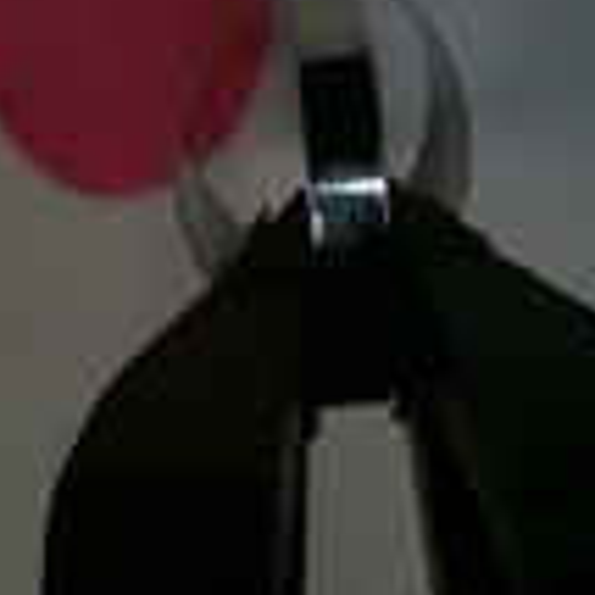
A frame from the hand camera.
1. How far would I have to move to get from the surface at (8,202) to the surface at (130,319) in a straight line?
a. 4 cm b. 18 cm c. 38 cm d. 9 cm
a.
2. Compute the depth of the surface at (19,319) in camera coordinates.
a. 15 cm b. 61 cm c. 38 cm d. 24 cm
d.
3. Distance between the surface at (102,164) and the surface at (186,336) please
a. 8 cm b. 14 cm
b.
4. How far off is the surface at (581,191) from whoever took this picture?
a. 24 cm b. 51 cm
a.
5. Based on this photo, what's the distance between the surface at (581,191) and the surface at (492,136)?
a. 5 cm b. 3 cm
b.
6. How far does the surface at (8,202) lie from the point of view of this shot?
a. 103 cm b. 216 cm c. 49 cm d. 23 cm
d.
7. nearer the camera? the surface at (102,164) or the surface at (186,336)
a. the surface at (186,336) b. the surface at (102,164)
a.
